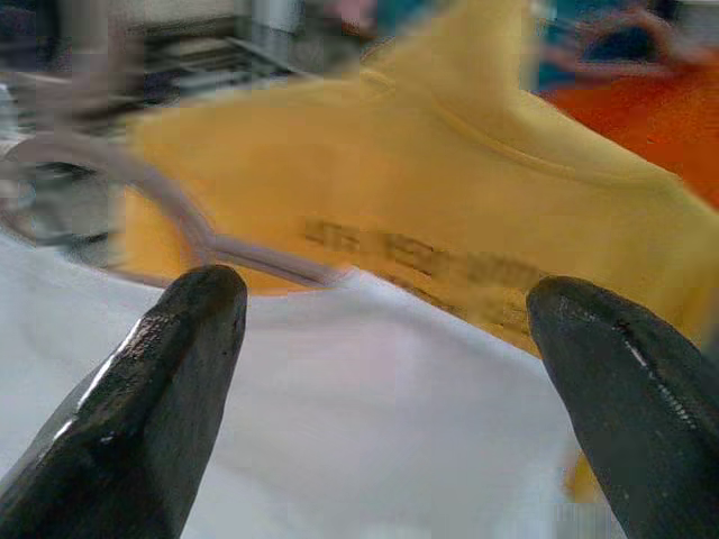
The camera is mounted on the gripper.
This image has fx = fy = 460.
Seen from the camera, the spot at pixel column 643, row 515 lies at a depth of 0.067 metres.
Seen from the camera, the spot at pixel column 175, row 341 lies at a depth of 0.068 metres.
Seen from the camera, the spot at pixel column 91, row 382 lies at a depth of 0.063 metres.
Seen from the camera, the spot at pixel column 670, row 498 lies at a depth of 0.063 metres.
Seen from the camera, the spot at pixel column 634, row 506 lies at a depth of 0.069 metres.
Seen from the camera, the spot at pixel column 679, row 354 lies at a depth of 0.067 metres.
